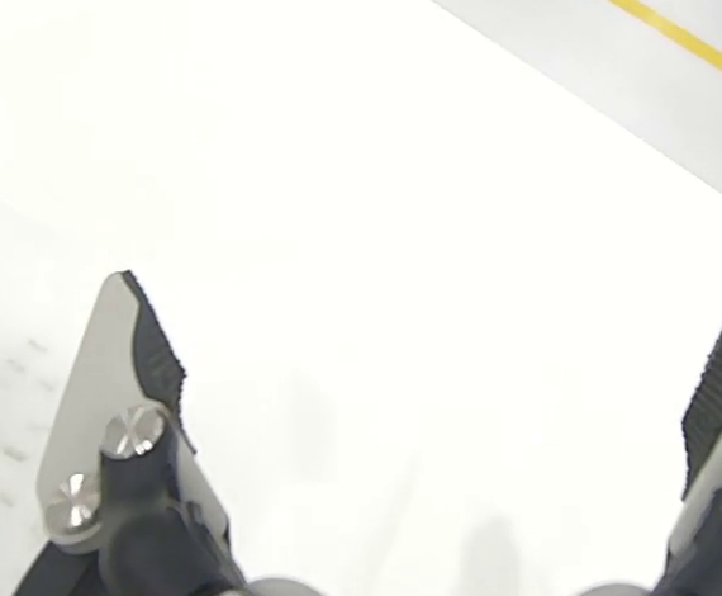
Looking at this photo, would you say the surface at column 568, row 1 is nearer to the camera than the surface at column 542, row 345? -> No
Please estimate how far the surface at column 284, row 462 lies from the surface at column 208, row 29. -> Taking depth into account, the surface at column 284, row 462 and the surface at column 208, row 29 are 24.7 centimetres apart.
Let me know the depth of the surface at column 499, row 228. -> Along the camera's viewing axis, the surface at column 499, row 228 is 31.4 centimetres out.
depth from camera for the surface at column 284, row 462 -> The surface at column 284, row 462 appears at a camera distance of 24.5 centimetres.
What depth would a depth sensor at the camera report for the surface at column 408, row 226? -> The distance between the camera and the surface at column 408, row 226 comes out to 30.5 centimetres.
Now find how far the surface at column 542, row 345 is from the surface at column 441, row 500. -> The estimated distance from the surface at column 542, row 345 to the surface at column 441, row 500 is 8.8 centimetres.
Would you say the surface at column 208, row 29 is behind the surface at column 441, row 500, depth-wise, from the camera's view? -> Yes
